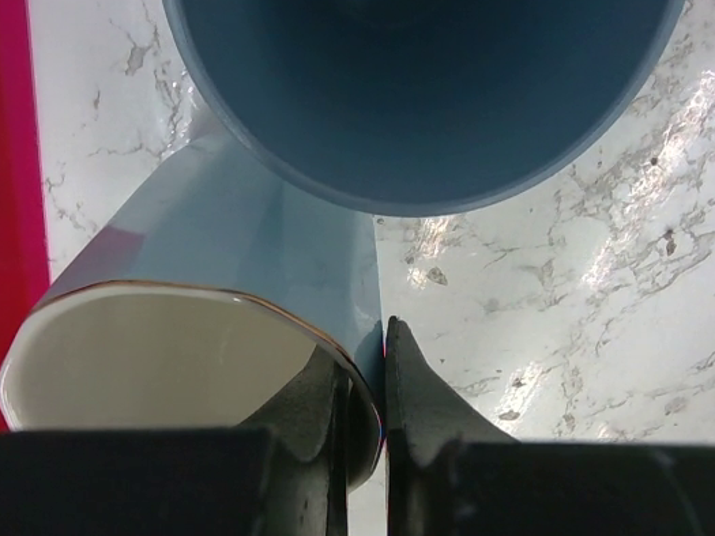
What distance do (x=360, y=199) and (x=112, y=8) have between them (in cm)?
13.2

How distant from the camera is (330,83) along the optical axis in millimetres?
124

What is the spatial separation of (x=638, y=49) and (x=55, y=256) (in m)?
0.224

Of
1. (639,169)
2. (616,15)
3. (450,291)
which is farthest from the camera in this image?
(450,291)

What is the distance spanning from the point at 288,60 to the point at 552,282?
170 millimetres

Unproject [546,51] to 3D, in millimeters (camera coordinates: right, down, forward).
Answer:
(39, -45, 108)

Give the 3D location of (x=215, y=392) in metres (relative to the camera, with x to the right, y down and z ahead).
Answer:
(-0.039, 0.035, 0.150)

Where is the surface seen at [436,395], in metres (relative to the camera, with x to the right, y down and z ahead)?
(0.013, 0.022, 0.090)

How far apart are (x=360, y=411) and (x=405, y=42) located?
119mm

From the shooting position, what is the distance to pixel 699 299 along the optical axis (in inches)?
9.63

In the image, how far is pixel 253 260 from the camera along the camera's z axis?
0.341ft

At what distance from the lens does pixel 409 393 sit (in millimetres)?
91

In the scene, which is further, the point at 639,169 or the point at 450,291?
the point at 450,291

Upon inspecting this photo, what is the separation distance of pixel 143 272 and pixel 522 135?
0.074 m

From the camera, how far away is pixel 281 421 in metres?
0.079

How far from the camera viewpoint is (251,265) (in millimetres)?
102

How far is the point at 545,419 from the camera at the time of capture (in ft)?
0.951

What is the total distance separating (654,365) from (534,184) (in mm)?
222

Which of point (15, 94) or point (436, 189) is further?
point (15, 94)

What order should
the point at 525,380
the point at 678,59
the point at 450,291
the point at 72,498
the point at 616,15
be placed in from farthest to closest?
the point at 525,380, the point at 450,291, the point at 678,59, the point at 616,15, the point at 72,498

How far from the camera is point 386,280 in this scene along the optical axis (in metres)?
0.235

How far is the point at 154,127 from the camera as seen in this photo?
195mm

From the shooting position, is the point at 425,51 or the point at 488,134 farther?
the point at 425,51
